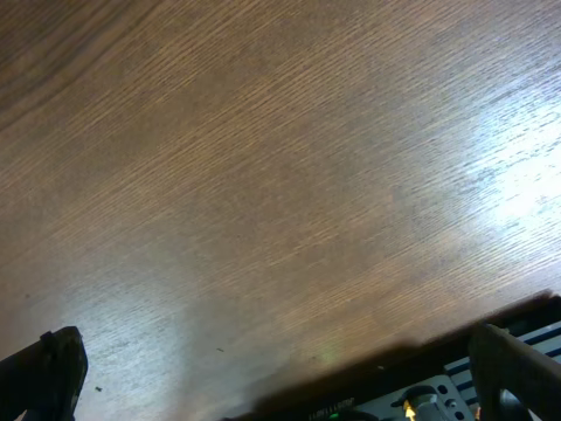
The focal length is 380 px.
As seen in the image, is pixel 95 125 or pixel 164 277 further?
pixel 164 277

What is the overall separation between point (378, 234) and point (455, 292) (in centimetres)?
8.2

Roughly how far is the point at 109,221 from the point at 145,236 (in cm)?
2.9

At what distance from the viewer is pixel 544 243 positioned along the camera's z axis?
0.905ft

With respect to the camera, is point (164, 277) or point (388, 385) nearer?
point (164, 277)

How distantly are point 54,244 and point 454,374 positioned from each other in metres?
0.326

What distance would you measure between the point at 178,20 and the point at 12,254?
22.3cm

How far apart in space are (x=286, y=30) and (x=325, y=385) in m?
0.291

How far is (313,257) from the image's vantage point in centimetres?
28.5

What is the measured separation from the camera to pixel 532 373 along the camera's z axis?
74 mm

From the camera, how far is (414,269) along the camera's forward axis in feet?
0.943

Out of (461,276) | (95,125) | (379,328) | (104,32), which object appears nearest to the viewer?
(104,32)

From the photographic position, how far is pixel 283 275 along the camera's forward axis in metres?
0.292

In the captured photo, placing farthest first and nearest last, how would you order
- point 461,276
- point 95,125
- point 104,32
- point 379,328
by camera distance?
point 379,328
point 461,276
point 95,125
point 104,32

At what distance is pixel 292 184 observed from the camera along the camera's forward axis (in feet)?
0.855

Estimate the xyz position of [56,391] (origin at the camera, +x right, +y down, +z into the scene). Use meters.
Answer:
(-0.049, 0.040, 0.081)

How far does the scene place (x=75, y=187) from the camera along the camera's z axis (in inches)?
10.46

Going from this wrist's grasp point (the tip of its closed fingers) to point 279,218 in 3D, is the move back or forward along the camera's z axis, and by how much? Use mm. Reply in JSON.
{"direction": "forward", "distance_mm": 177}

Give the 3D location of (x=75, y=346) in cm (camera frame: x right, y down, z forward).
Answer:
(-5.0, 3.3, 9.0)

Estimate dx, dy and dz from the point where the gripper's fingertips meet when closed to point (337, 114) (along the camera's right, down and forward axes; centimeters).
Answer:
(3.9, -9.5, 14.5)

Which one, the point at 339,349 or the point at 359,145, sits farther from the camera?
the point at 339,349

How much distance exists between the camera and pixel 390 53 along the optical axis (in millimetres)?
225

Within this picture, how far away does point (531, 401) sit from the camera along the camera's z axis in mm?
75

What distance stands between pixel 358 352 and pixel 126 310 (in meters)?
0.198

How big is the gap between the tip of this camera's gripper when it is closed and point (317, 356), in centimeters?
25.2

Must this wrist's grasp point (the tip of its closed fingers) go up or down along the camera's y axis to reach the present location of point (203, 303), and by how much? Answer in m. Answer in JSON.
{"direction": "down", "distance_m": 0.041}

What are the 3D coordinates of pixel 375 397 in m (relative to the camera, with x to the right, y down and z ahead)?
(0.079, 0.154, 0.315)
